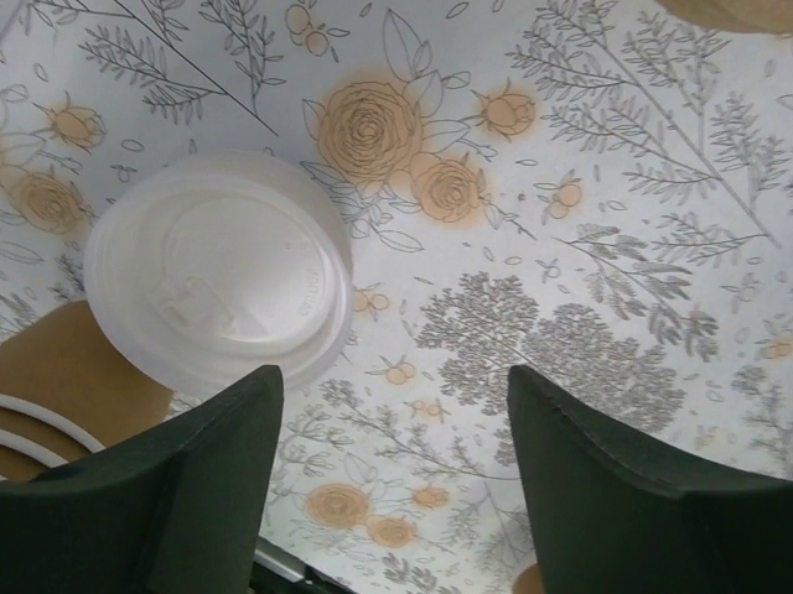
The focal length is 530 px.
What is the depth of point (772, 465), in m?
0.311
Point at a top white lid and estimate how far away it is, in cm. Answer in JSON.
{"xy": [218, 269], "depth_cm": 19.1}
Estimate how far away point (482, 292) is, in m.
0.251
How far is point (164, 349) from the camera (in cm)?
20.4
